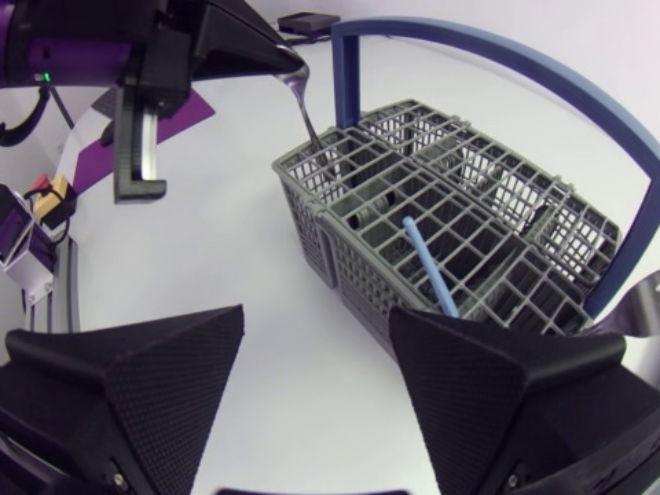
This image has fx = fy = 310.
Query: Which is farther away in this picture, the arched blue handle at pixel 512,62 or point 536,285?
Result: Point 536,285 is more distant.
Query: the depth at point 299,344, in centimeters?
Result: 25.9 cm or so.
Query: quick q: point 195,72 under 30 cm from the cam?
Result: yes
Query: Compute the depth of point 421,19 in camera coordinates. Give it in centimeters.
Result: The camera is 12.4 cm from point 421,19.
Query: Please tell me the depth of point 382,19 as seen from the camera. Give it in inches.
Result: Close to 5.4 in.
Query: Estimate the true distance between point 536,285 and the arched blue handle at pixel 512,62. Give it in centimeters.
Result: About 10.8 cm.
